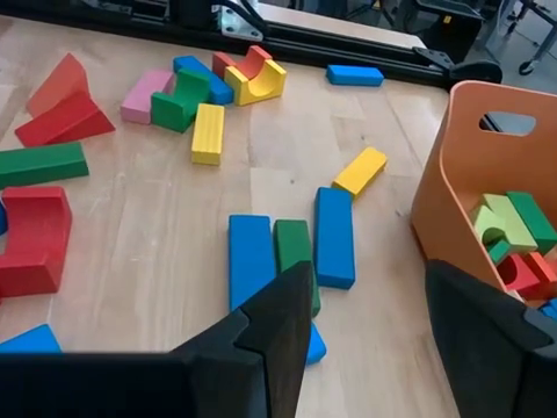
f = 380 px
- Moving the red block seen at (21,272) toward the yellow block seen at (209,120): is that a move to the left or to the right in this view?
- Right.
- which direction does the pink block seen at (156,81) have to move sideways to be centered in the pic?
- Right.
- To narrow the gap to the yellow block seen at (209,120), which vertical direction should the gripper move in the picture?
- Up.
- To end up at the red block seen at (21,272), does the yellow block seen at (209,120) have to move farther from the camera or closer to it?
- Closer.
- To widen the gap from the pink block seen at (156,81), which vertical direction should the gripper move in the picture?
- Down.
